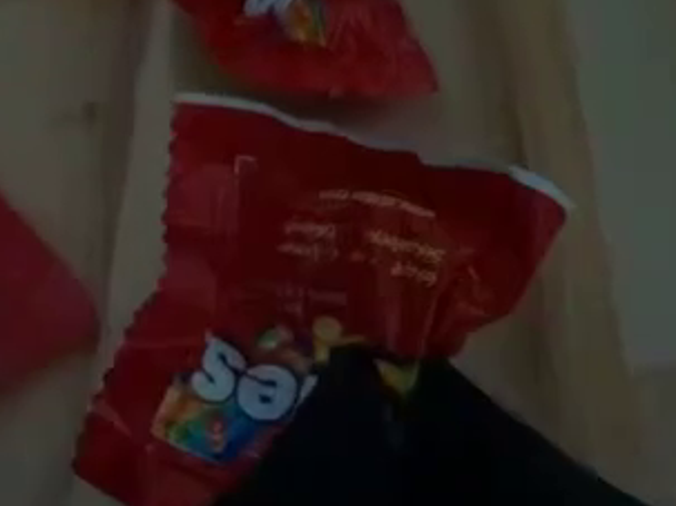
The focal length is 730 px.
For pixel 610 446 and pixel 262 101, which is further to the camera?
pixel 262 101

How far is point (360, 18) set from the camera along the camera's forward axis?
14.3cm

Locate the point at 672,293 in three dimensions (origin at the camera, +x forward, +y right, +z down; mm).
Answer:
(136, 62, 7)

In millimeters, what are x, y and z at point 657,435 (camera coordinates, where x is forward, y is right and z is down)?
(123, 54, 31)

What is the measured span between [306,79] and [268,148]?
2.4 centimetres

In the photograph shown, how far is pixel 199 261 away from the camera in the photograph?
0.385 ft

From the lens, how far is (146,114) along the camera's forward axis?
0.145 m

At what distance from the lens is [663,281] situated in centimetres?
13.6

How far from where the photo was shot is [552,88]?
0.155m

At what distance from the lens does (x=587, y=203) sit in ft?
0.468

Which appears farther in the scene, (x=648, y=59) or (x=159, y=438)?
(x=648, y=59)

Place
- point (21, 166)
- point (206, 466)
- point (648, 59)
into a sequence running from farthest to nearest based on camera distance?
point (648, 59)
point (21, 166)
point (206, 466)

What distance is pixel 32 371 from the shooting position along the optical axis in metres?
0.120

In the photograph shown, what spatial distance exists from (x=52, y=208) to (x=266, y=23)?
0.054 metres

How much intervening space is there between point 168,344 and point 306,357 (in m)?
0.022

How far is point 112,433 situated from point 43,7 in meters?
0.097

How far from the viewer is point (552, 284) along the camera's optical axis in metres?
0.134

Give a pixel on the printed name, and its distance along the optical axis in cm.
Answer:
(266, 382), 11.0 cm
